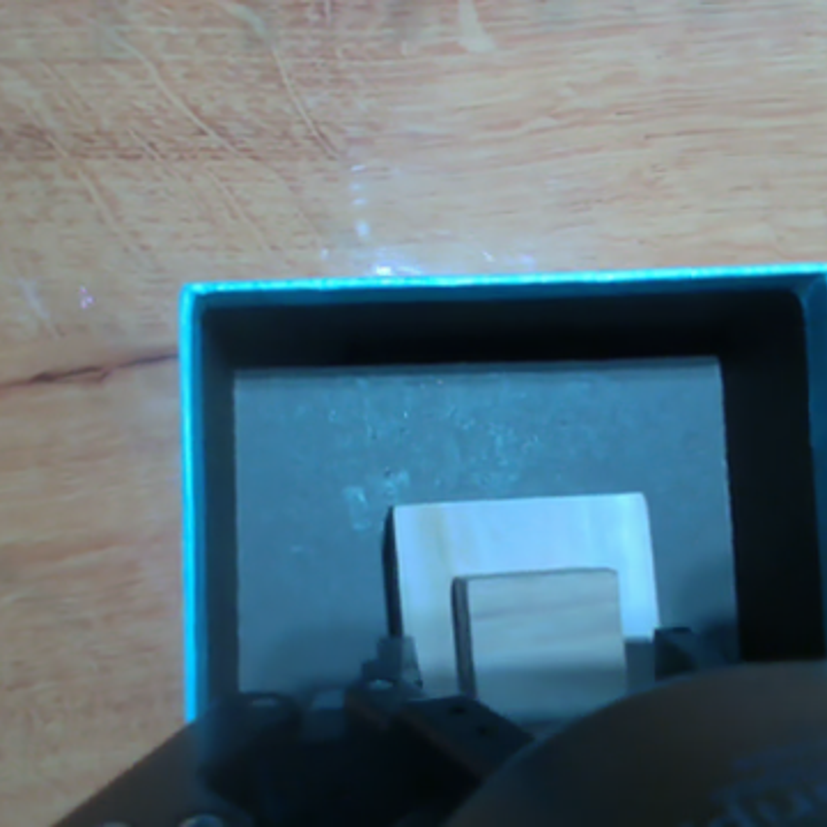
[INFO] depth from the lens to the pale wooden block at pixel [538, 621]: 23.1 centimeters.
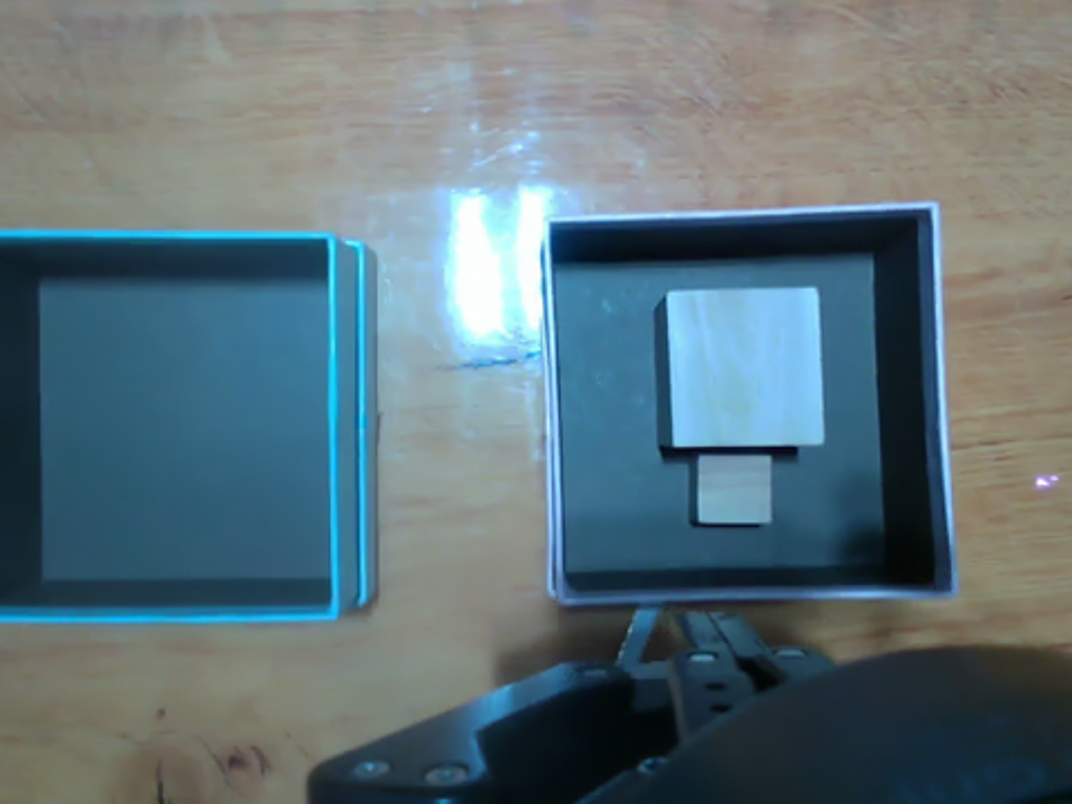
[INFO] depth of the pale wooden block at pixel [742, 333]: 38.3 centimeters.
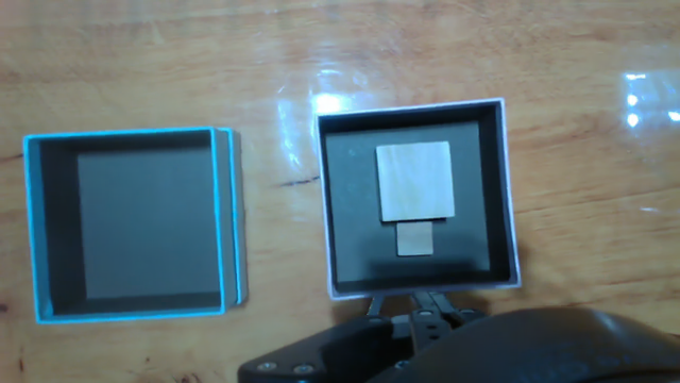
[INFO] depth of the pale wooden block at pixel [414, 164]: 37.8 centimeters.
